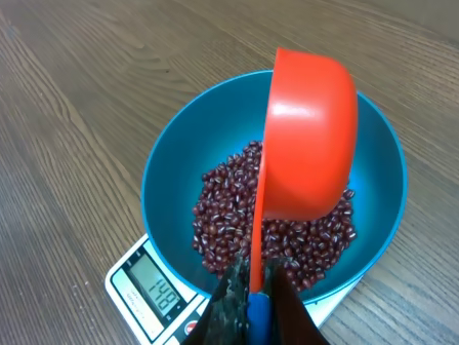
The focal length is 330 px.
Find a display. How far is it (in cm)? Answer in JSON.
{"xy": [157, 288], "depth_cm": 26.7}
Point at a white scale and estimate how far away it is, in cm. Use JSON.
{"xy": [161, 307], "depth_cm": 26.0}
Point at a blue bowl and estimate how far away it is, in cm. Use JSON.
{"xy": [218, 122], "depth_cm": 26.9}
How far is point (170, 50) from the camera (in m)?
0.44
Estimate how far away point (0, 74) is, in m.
0.47
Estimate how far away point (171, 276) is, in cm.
26.6
